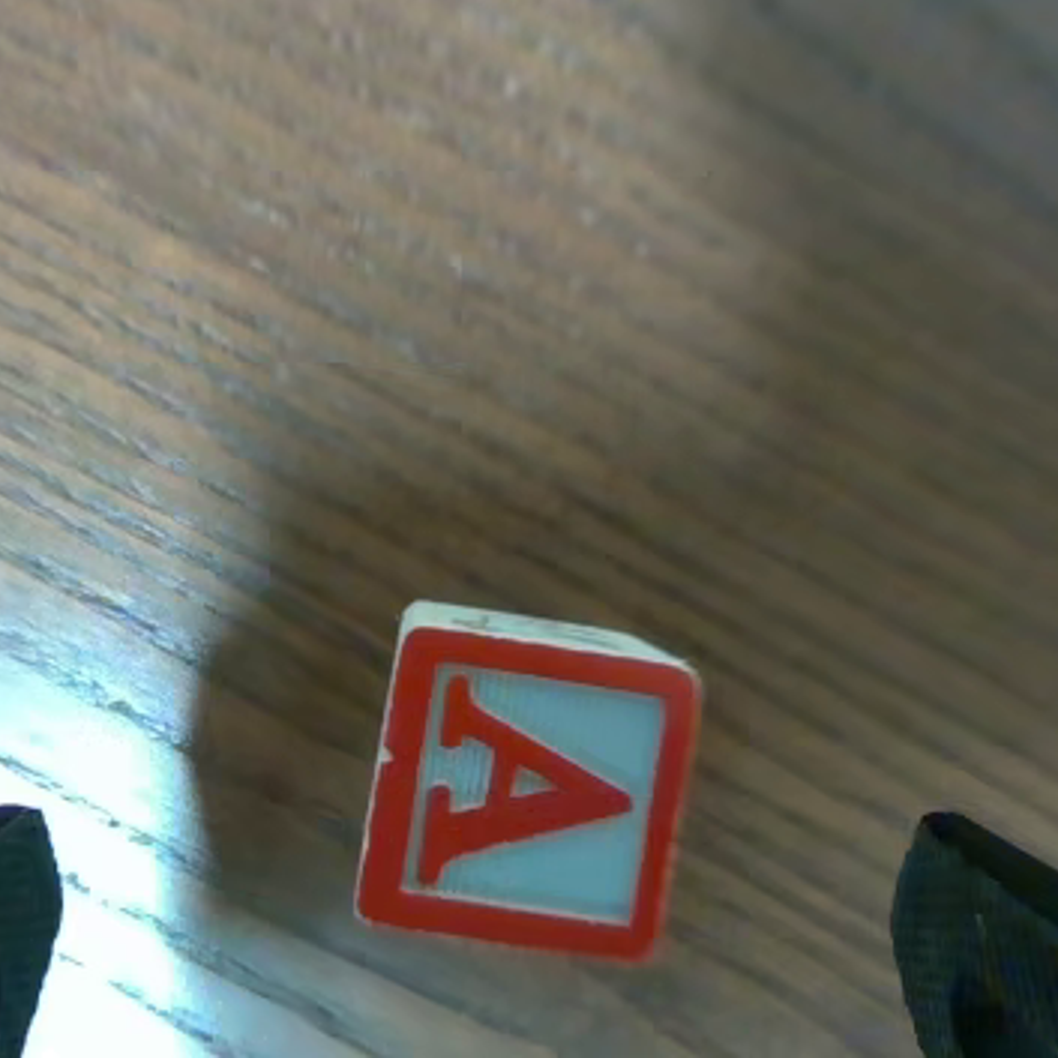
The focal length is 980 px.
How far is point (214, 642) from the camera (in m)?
0.121
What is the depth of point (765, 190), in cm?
12.5
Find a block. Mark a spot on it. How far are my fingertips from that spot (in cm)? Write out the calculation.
Where the fingertips would meet: pixel (459, 864), depth ≈ 9.5 cm
Block: pixel (543, 711), depth ≈ 9.2 cm
Forward = object depth − fingertip depth = 9.2 − 9.5 = -0.3 cm
Right of the fingertips ≈ 0.8 cm
Down from the fingertips ≈ -1.6 cm
Distance = √(forward² + right² + down²) = √((-0.3)² + 0.8² + (-1.6)²) = 1.8 cm
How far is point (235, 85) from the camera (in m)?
0.122
